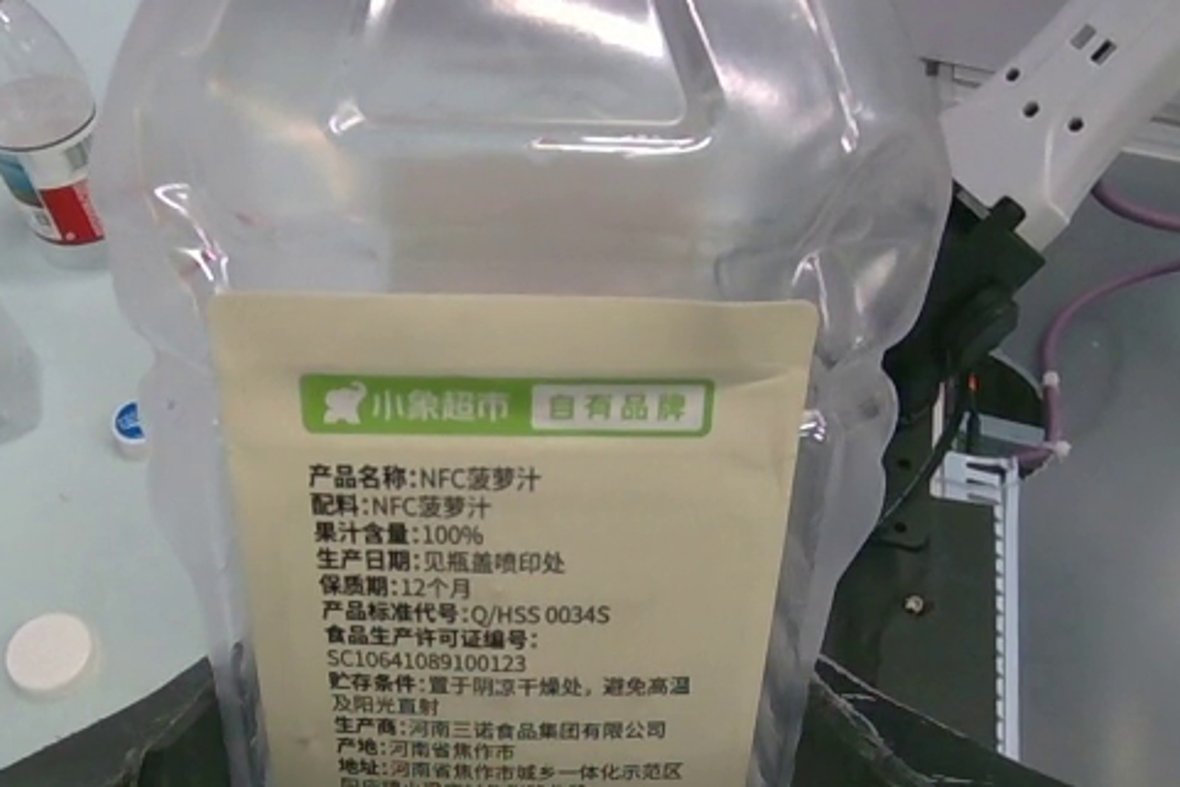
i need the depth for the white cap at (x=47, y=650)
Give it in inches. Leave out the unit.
17.7

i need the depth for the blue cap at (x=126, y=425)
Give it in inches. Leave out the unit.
19.8

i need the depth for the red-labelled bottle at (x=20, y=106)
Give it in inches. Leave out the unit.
19.1

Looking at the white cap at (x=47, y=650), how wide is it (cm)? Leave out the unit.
4.1

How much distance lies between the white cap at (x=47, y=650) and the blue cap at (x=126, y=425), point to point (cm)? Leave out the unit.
12.5

